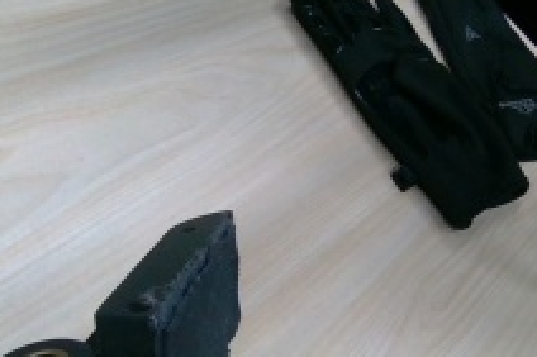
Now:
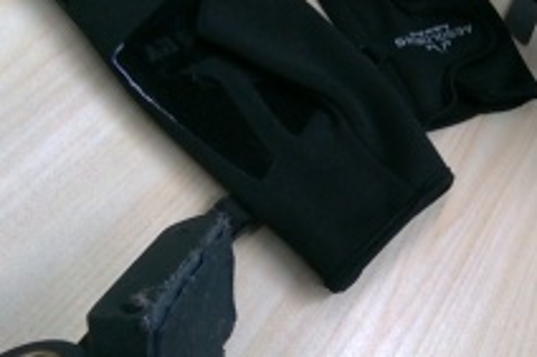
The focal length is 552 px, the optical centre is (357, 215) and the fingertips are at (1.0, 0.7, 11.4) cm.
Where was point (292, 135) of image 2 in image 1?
[439, 142]
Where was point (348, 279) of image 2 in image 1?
[465, 224]
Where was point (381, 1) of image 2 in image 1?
[491, 79]
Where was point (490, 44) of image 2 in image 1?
out of view
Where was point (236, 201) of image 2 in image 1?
[411, 169]
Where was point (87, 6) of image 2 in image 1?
[341, 59]
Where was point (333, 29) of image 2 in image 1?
[463, 89]
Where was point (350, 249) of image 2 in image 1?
[468, 205]
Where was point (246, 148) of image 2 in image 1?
[415, 144]
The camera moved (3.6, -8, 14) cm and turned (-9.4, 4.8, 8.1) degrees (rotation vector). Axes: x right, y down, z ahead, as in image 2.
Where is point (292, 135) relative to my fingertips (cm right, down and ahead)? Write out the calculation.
Same point in image 1: (439, 142)
Lens distortion: small
Without the rotation = (439, 142) rotated by (9.4, -4.8, -8.1) degrees = (377, 40)
Disparity in y = 40 - 135 = -95 px
Pixels from centre = 40 - 215 = -175 px
Depth = (focal length * move down - pixels from centre * move ahead) / disparity = (552 * (-8) - (-175) * 14) / (-95) = (-4416 - (-2450)) / (-95) = -1966 / (-95) = 20.7 cm
Right of the camera = (x - centre x) * depth / focal length = (292 - 357) * 20.7 / 552 = -2.4 cm
Down from the camera = (y - centre y) * depth / focal length = (135 - 215) * 20.7 / 552 = -3.0 cm
From the fingertips = (right, down, depth) - fingertips = (-2.4, -3.0, 20.7) - (1.0, 0.7, 11.4) = (-3.4, -3.7, 9.3) cm
Is that point where the fingertips would close? no
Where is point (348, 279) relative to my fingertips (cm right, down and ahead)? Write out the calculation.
Same point in image 1: (465, 224)
Lens distortion: small
Without the rotation = (465, 224) rotated by (9.4, -4.8, -8.1) degrees = (413, 121)
Disparity in y = 121 - 279 = -158 px
Pixels from centre = 121 - 215 = -94 px
Depth = (focal length * move down - pixels from centre * move ahead) / disparity = (552 * (-8) - (-94) * 14) / (-158) = (-4416 - (-1316)) / (-158) = -3100 / (-158) = 19.6 cm
Right of the camera = (x - centre x) * depth / focal length = (348 - 357) * 19.6 / 552 = -0.3 cm
Down from the camera = (y - centre y) * depth / focal length = (279 - 215) * 19.6 / 552 = 2.3 cm
From the fingertips = (right, down, depth) - fingertips = (-0.3, 2.3, 19.6) - (1.0, 0.7, 11.4) = (-1.3, 1.6, 8.2) cm
Is that point where the fingertips would close? no
